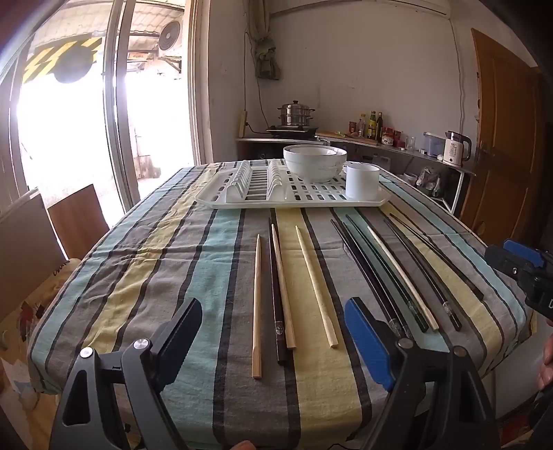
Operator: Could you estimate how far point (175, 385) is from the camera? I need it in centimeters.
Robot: around 12.1 cm
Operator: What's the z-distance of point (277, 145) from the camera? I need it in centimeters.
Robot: around 163.9 cm
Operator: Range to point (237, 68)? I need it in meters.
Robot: around 1.259 m
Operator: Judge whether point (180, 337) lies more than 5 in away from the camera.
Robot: no
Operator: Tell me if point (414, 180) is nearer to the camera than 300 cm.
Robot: yes
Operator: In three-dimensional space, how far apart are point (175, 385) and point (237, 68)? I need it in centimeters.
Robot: around 188.8 cm
